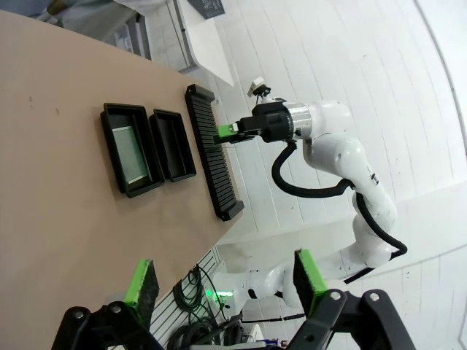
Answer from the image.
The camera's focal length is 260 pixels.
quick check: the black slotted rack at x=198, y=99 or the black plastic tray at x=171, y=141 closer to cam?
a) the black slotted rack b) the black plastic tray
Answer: b
